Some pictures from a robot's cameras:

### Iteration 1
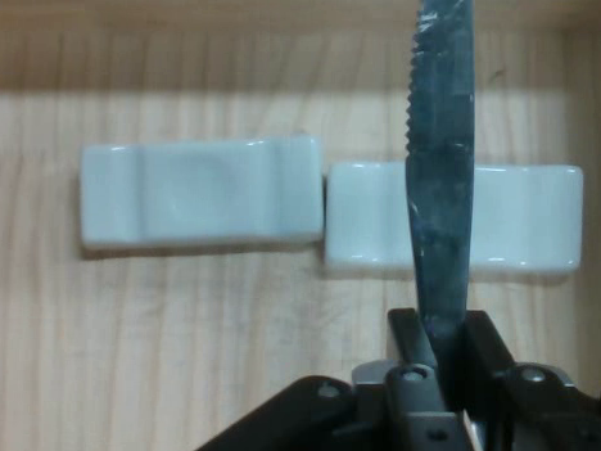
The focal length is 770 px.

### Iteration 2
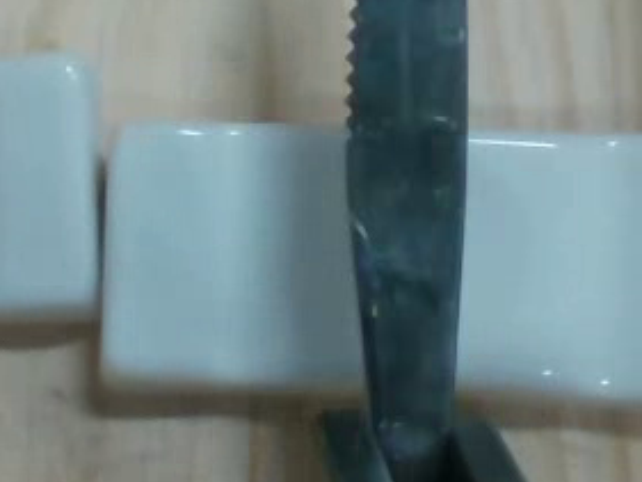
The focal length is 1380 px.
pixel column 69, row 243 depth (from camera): 22.8 centimeters
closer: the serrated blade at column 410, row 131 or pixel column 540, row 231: the serrated blade at column 410, row 131
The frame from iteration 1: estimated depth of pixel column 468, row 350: 16.6 centimeters
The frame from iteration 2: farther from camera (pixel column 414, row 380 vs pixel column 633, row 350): pixel column 633, row 350
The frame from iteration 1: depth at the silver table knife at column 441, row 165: 17.0 centimeters
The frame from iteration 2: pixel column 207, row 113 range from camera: 25.2 centimeters
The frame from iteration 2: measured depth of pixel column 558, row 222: 23.1 centimeters
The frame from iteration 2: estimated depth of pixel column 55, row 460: 23.7 centimeters
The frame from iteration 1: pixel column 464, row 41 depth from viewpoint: 16.6 centimeters
